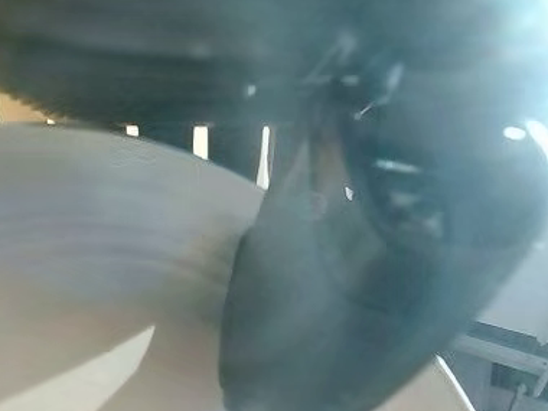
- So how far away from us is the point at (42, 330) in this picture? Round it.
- It's roughly 3in from the lens.
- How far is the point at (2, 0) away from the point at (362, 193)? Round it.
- Around 2in.
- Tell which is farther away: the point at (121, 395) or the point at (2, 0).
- The point at (121, 395).
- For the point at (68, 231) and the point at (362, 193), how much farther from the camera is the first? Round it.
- The gap is 1in.
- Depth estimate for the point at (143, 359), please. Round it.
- Close to 3in.
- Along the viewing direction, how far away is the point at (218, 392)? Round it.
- 3in.
